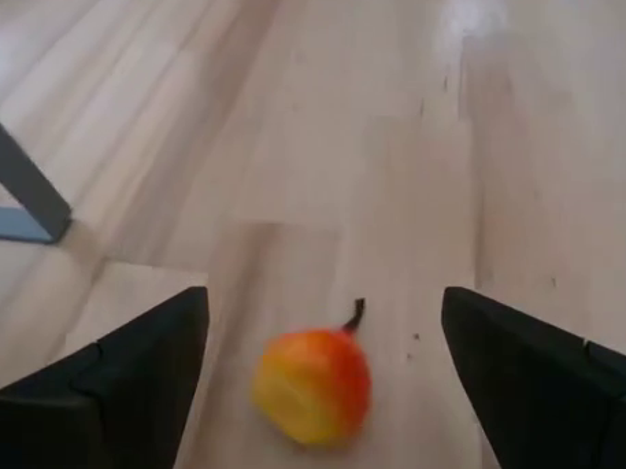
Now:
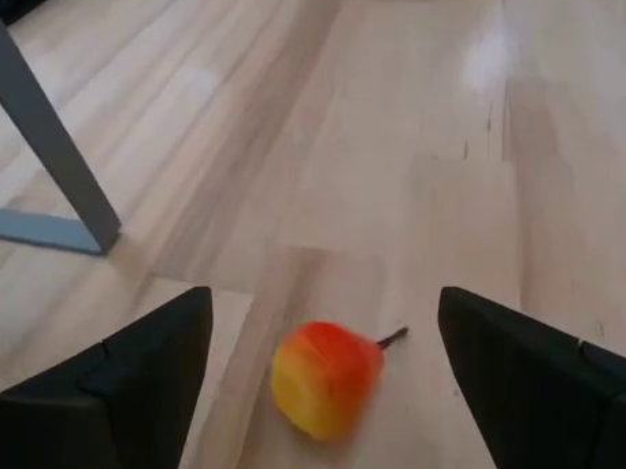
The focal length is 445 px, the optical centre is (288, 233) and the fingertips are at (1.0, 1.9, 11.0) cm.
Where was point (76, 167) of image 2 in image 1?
[10, 155]
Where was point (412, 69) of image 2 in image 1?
[370, 29]
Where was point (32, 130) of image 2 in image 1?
out of view
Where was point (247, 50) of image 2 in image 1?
[201, 16]
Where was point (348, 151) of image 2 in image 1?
[303, 119]
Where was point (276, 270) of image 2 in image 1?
[228, 246]
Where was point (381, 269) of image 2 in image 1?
[335, 239]
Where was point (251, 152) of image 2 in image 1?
[204, 127]
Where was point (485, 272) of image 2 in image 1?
[439, 236]
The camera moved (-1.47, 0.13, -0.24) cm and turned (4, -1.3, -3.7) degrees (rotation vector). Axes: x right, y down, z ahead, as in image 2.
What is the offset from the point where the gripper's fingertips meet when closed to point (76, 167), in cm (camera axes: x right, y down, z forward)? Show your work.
In image 1: (10, 155)
Lens distortion: small
Corrected for the turn = (10, 155) rotated by (-4, 1.3, 3.7) degrees = (31, 171)
Disparity in x = 31 − 76 = -45 px
Pixels from centre = 31 − 288 = -257 px
Depth = (focal length × move right − pixels from centre × move ahead) / disparity = (445 × (-1.47) − (-257) × (-0.24)) / (-45) = (-654.15 − 61.68) / (-45) = -715.83 / (-45) = 15.9 cm
Right of the camera = (x − centre x) × depth / focal length = (76 − 288) × 15.9 / 445 = -7.6 cm
Down from the camera = (y − centre y) × depth / focal length = (167 − 233) × 15.9 / 445 = -2.4 cm
Offset = (right, down, depth) − fingertips = (-7.6, -2.4, 15.9) − (1.0, 1.9, 11.0) = (-8.6, -4.3, 4.9) cm
Between the fingers? no
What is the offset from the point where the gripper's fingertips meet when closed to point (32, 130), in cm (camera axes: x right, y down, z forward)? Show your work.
In image 1: out of view, so can't triangulate
Depth by eye ≈ 14.0 cm
Right of the camera ≈ -8.2 cm
Down from the camera ≈ -3.2 cm
Offset = (right, down, depth) − fingertips = (-8.2, -3.2, 14.0) − (1.0, 1.9, 11.0) = (-9.2, -5.1, 3.0) cm
Between the fingers? no
